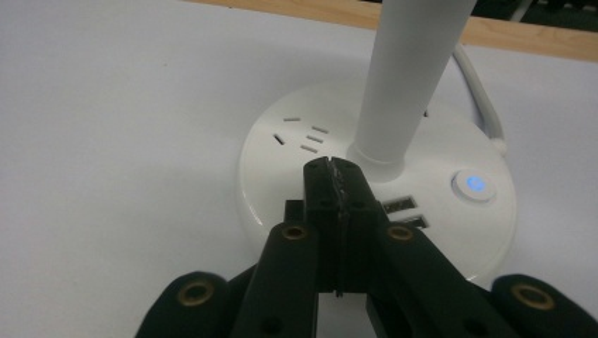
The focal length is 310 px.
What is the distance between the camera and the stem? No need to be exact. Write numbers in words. Ninety millimetres
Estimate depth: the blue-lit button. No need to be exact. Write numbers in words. One hundred twenty-three millimetres
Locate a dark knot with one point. Can't see any dark knot
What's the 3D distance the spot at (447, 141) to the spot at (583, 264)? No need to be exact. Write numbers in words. Eighty-three millimetres
